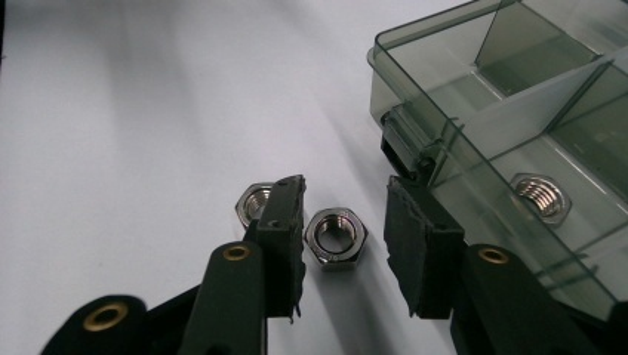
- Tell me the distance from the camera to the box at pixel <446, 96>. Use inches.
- 6.3 inches.
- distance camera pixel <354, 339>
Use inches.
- 4.3 inches.
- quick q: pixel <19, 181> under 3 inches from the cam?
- No.
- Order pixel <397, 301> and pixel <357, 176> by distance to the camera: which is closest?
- Pixel <397, 301>.
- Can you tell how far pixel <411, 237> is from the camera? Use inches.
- 2.9 inches.
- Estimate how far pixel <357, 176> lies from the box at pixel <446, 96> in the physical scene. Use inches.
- 2.5 inches.
